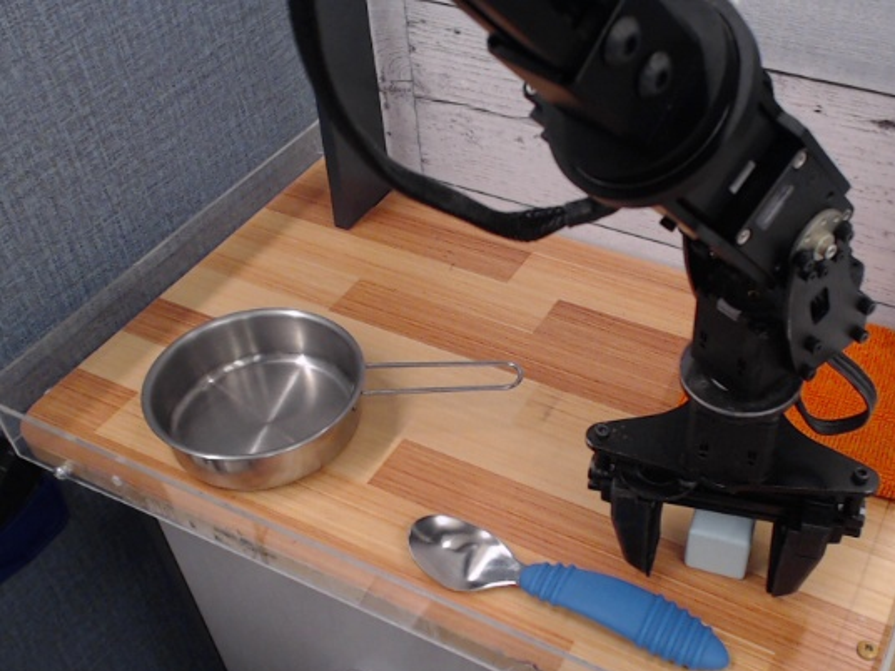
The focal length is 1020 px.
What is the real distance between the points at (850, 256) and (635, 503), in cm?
13.1
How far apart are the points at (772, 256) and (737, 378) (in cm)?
6.3
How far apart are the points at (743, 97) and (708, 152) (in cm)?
1.3
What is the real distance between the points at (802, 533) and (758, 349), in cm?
9.2
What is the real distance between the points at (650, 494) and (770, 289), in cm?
12.2
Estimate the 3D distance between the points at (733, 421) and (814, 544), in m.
0.07
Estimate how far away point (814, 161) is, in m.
0.25
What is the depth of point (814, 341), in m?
0.30
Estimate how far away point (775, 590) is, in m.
0.40
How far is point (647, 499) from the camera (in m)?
0.37
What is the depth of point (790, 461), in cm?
36.0
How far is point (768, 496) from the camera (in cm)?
37.3
